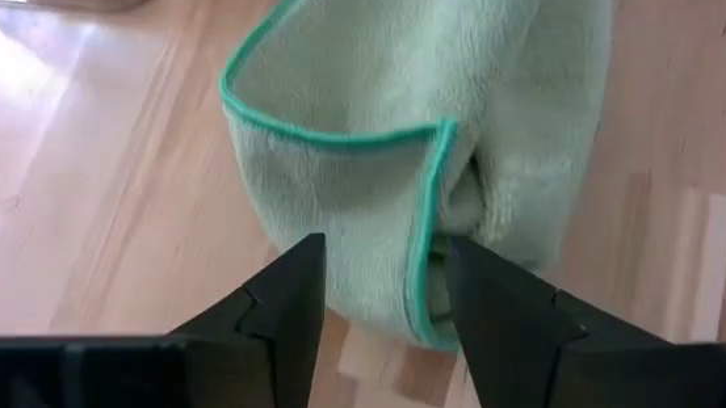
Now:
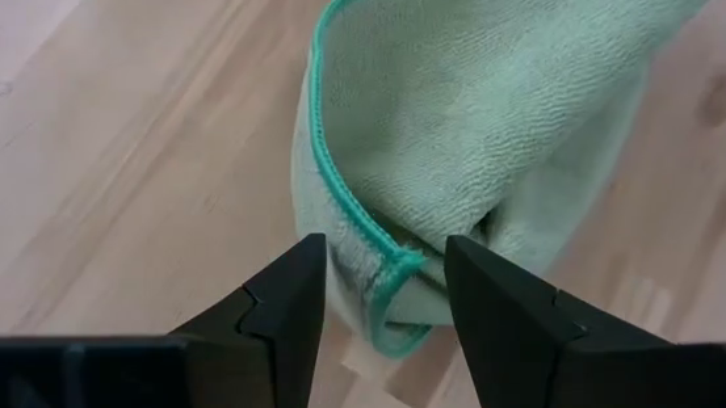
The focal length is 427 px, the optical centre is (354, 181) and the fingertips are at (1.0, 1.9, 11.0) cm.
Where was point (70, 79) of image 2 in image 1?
[57, 177]
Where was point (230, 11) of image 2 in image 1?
[162, 78]
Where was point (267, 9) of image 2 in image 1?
[192, 64]
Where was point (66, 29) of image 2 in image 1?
[46, 141]
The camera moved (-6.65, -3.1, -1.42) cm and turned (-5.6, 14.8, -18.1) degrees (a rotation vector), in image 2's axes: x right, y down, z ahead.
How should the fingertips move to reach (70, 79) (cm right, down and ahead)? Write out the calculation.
In image 1: (57, 177)
Lens distortion: small
Without the rotation = (57, 177) rotated by (5.6, -14.8, 18.1) degrees = (-125, -11)
Disparity in x = -125 - 70 = -195 px
Pixels from centre = -125 - 354 = -479 px
Depth = (focal length * move right - pixels from centre * move ahead) / disparity = (427 * (-6.65) - (-479) * (-1.42)) / (-195) = (-2839.55 - 680.18) / (-195) = -3519.73 / (-195) = 18.0 cm
Right of the camera ~ -12.1 cm
Down from the camera ~ -4.4 cm
From the fingertips = (right, down, depth) - fingertips = (-12.1, -4.4, 18.0) - (1.0, 1.9, 11.0) = (-13.1, -6.3, 7.0) cm
Between the fingers? no
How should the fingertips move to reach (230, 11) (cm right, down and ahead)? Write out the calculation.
In image 1: (162, 78)
Lens distortion: small
Without the rotation = (162, 78) rotated by (5.6, -14.8, 18.1) degrees = (60, -74)
Disparity in x = 60 - 230 = -170 px
Pixels from centre = 60 - 354 = -294 px
Depth = (focal length * move right - pixels from centre * move ahead) / disparity = (427 * (-6.65) - (-294) * (-1.42)) / (-170) = (-2839.55 - 417.48) / (-170) = -3257.03 / (-170) = 19.2 cm
Right of the camera ~ -5.6 cm
Down from the camera ~ -7.8 cm
From the fingertips = (right, down, depth) - fingertips = (-5.6, -7.8, 19.2) - (1.0, 1.9, 11.0) = (-6.6, -9.7, 8.2) cm
Between the fingers? no
